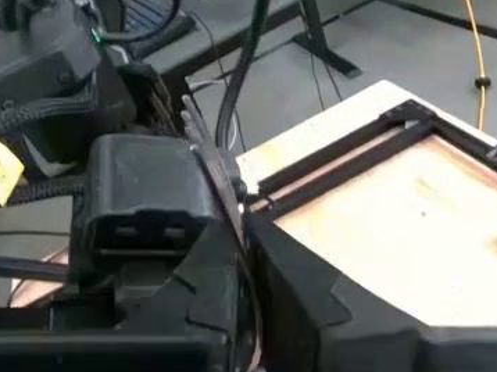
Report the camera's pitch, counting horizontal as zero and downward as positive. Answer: 39°
